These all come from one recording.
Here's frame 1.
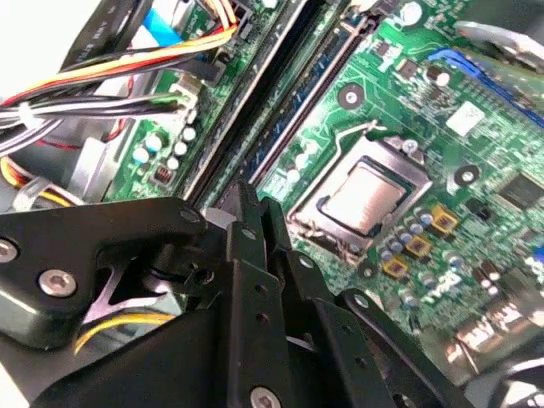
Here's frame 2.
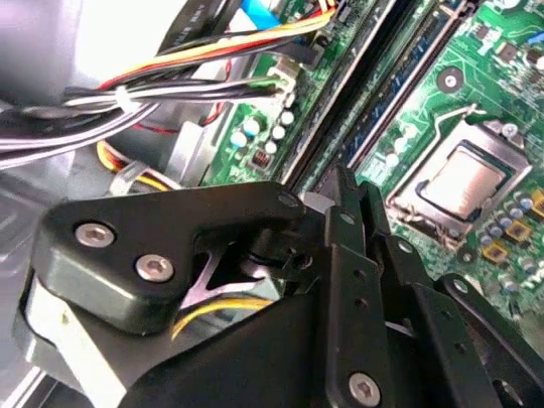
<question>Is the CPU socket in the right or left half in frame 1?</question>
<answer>right</answer>
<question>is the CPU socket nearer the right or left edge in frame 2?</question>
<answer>right</answer>
